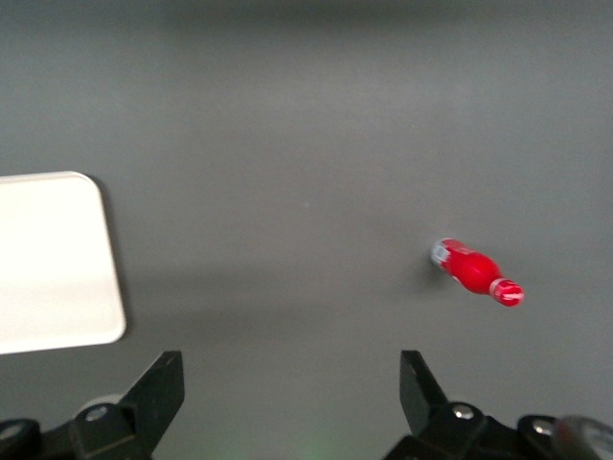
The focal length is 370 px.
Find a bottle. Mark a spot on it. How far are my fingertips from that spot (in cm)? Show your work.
Where the fingertips would meet: at (287, 357), depth: about 15.5 cm
Bottle: at (471, 267), depth: about 46.0 cm
Ahead = object depth - fingertip depth = 46.0 - 15.5 = 30.5 cm
Right of the fingertips: about 21.1 cm
Down from the fingertips: about -0.7 cm
Total distance = sqrt(ahead^2 + right^2 + down^2) = sqrt(30.5^2 + 21.1^2 + (-0.7)^2) = 37.1 cm
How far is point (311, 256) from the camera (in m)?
0.577
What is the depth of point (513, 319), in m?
0.620
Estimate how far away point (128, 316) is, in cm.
57.6
